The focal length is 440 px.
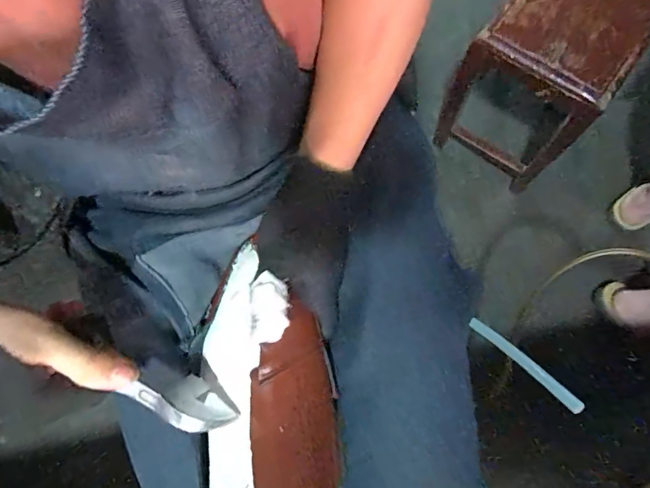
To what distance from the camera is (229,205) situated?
361 mm

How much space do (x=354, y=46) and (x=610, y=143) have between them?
1.027 m

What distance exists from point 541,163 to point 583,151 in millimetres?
336

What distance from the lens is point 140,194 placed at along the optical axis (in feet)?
1.158

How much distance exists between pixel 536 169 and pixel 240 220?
0.769 meters

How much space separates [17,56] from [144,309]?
0.630 ft

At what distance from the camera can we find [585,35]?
74.6 cm

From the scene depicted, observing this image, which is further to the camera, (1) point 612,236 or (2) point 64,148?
(1) point 612,236

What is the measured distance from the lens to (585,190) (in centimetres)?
114.8

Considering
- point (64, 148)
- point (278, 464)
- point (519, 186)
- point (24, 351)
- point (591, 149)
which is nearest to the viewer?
point (24, 351)

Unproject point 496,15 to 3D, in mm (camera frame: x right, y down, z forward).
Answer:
(298, -397, 769)

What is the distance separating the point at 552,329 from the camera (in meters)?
1.152

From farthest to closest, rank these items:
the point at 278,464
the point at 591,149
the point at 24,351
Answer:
the point at 591,149 → the point at 278,464 → the point at 24,351

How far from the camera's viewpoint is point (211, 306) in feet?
1.208

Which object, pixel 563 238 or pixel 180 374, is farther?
pixel 563 238

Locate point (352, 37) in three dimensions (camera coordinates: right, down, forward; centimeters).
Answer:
(1.8, -13.5, 29.0)

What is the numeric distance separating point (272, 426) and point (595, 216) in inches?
43.95

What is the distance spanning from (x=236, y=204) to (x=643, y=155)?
1.004m

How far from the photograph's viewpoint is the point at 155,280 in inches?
13.86

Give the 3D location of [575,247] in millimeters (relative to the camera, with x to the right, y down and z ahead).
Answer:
(662, 10, 1170)

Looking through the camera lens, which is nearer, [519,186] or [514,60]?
[514,60]

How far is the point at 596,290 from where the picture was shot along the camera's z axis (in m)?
1.047

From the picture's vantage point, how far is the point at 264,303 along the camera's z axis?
30.6 cm
